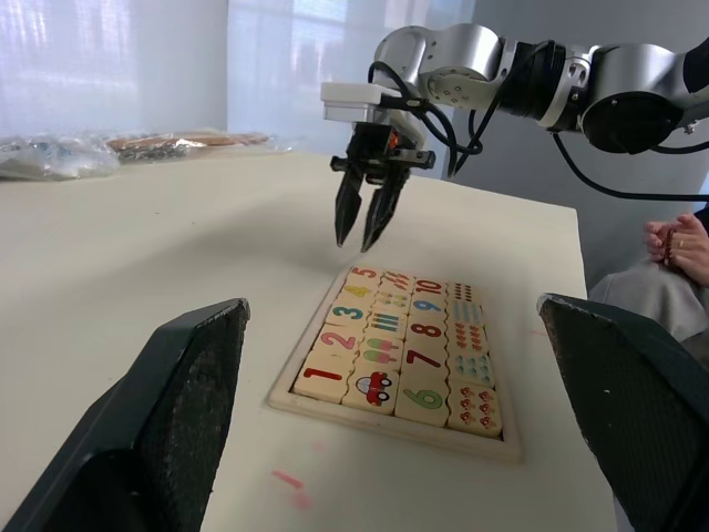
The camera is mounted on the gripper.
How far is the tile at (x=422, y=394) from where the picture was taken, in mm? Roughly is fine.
256 mm
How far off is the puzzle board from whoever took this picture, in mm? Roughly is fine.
284 mm
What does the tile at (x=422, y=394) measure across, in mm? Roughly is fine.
27 mm
